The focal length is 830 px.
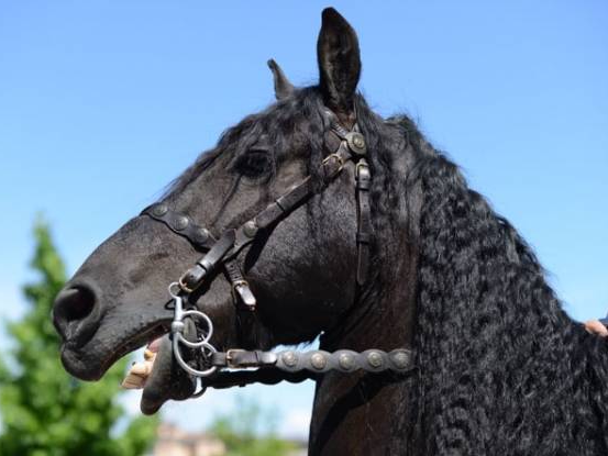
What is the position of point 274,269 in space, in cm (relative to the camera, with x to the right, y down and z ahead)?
(-12, 18, 347)

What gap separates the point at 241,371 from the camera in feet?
12.0

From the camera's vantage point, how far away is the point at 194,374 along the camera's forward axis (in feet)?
11.0

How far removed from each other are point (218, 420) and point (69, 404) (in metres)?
40.5

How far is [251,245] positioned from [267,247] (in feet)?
0.23

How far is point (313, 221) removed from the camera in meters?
3.52

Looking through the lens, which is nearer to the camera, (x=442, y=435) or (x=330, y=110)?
(x=442, y=435)

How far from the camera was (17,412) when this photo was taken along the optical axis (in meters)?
18.6

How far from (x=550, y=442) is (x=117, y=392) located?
16804mm

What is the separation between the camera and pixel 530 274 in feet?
11.3

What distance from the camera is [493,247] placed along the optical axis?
346cm

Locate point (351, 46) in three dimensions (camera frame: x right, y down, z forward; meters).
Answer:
(0.21, -0.80, 3.62)

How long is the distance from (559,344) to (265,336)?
1214 mm

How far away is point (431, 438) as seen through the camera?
320cm

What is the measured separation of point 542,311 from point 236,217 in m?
1.33

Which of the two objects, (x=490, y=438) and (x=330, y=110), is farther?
(x=330, y=110)

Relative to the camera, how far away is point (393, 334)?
352 cm

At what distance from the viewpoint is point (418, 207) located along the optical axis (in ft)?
11.7

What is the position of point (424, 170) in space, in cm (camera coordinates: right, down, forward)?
(53, -25, 364)

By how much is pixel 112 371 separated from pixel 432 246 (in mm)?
16491
